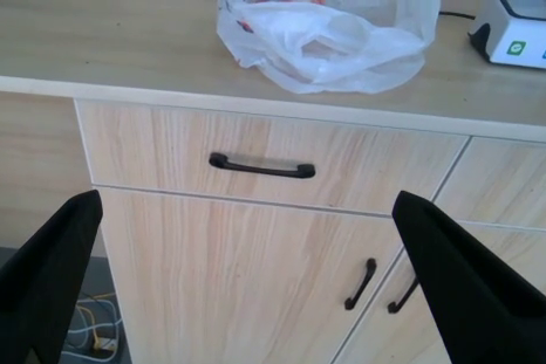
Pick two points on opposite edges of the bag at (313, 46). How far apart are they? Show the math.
Actual span ≈ 20.8 cm
Edge pixels: (227, 46), (425, 46)
Span in the image = 425 − 227 = 198 px
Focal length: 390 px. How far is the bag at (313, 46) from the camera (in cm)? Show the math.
Depth = focal length × actual span / span in the image = 390 × 20.8 / 198 = 41.0 cm
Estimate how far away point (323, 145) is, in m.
0.439
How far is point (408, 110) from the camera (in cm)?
40.7
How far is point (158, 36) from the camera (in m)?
0.513
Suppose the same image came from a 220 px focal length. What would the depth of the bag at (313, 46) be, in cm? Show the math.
Depth = focal length × actual span / span in the image = 220 × 20.8 / 198 = 23.1 cm
